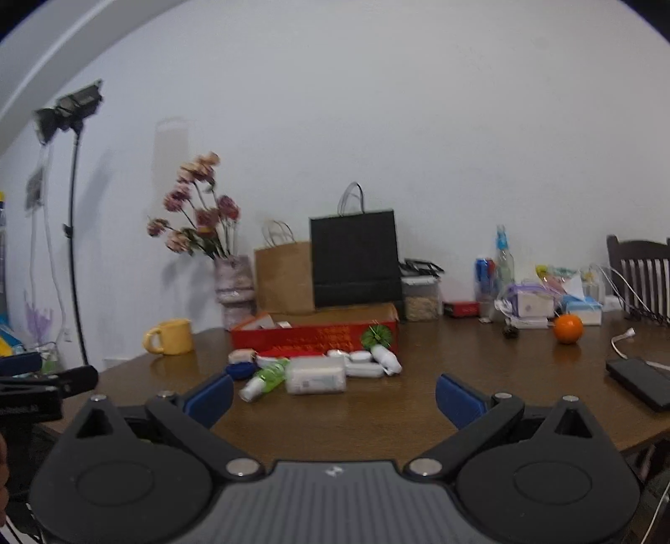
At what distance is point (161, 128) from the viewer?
107.3 cm

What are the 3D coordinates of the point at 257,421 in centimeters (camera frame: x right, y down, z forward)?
(-9.7, 14.8, 36.0)

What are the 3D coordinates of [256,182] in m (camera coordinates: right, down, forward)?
(-0.281, -0.425, 1.026)

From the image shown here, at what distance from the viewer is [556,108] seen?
77.9 centimetres

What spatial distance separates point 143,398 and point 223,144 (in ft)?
3.201

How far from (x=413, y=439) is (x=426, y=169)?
877 mm

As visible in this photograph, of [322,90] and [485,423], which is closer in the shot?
[485,423]

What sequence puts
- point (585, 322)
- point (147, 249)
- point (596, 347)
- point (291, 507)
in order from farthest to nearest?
point (147, 249) > point (585, 322) > point (596, 347) > point (291, 507)

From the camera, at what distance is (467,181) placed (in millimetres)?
900

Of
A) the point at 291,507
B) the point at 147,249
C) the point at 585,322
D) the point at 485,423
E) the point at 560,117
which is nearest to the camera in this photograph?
the point at 291,507

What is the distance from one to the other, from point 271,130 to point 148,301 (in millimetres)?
871

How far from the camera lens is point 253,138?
100.8cm

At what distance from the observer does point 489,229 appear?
2.978 ft

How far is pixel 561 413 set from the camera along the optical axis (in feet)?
0.219

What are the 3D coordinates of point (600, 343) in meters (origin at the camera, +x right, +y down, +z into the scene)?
(0.516, 0.081, 0.440)

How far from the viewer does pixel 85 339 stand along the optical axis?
51.12 inches

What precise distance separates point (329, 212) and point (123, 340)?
113.4cm

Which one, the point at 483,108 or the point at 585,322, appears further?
the point at 483,108

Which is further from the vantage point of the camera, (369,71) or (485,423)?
(369,71)

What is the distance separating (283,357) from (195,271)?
75.5cm

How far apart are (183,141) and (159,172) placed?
17.0 cm

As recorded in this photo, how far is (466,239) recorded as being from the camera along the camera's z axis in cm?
92.9

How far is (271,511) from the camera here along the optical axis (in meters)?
0.043
